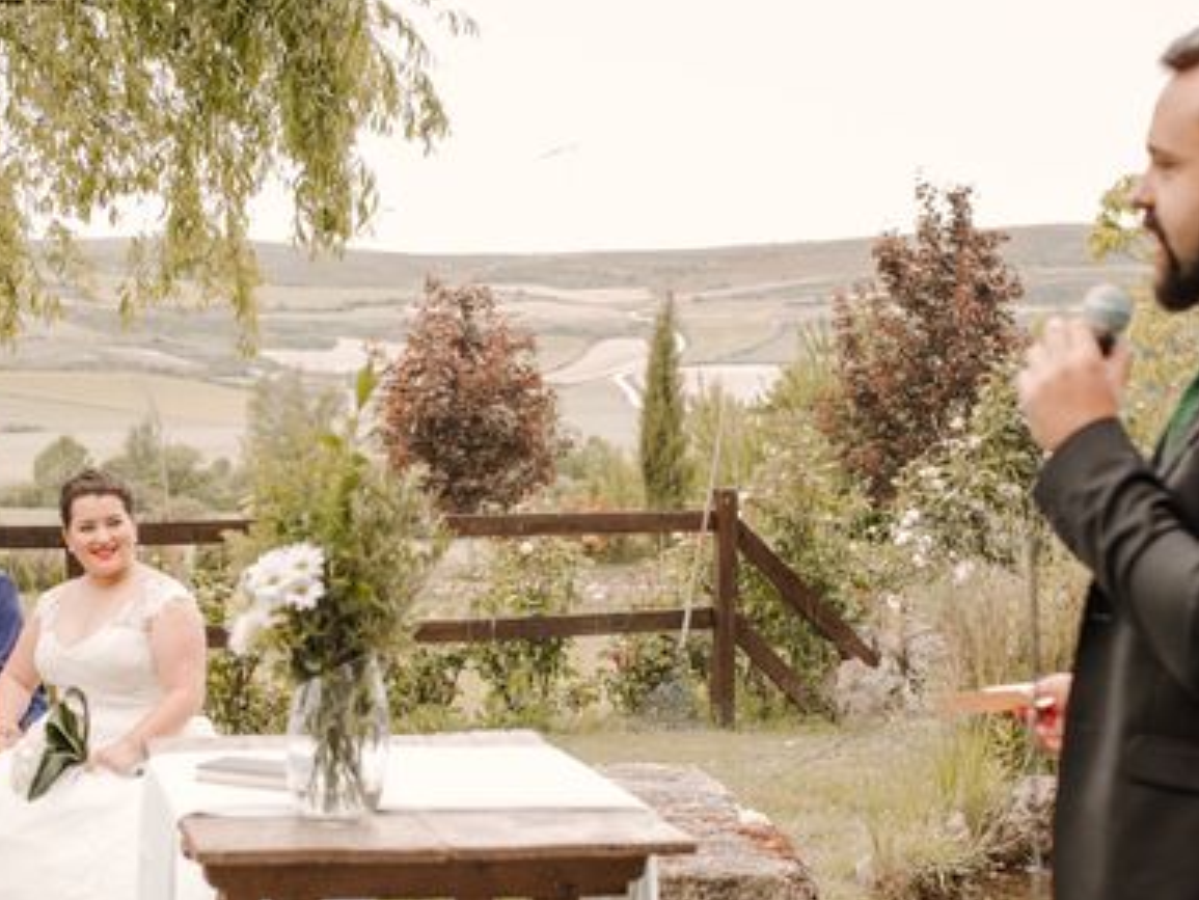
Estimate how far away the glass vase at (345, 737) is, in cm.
324.2
